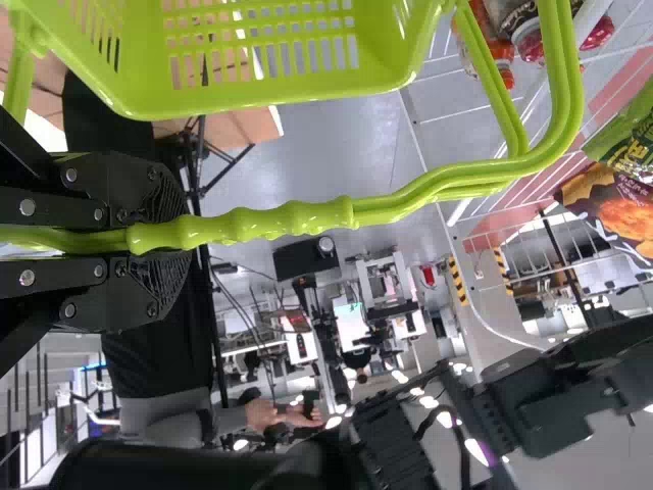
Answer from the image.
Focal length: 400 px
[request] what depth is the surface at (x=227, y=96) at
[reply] Around 31.4 centimeters
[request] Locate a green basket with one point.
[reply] (x=277, y=97)
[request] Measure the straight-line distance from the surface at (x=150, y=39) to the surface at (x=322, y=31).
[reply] Around 13.5 centimeters
